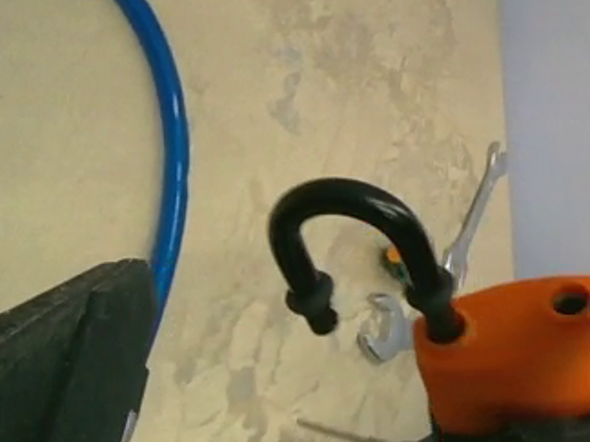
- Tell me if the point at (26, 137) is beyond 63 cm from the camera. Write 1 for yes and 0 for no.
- 0
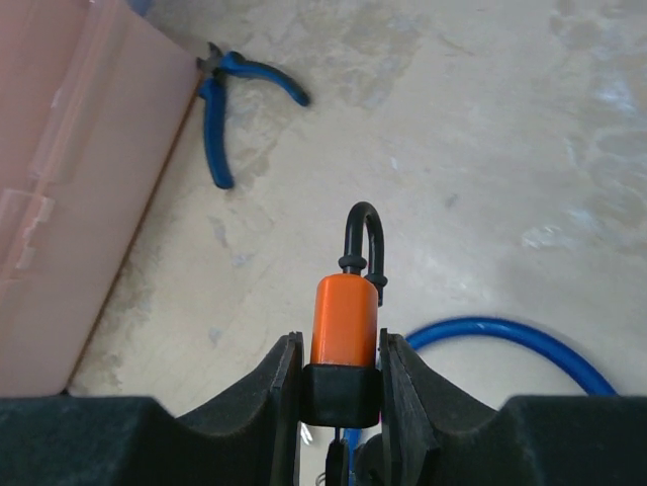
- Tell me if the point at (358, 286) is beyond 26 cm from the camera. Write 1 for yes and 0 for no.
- 0
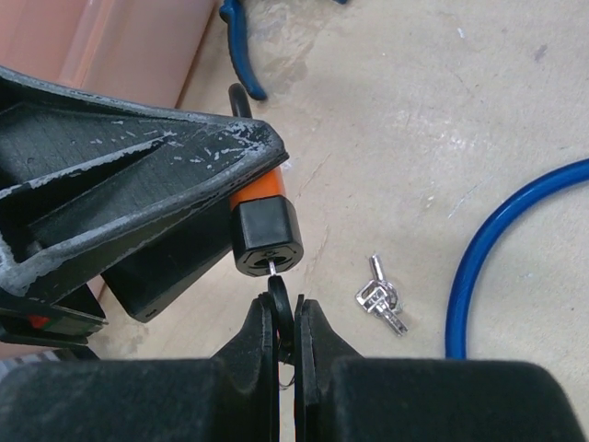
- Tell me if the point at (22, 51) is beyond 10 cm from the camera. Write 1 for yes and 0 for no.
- 1
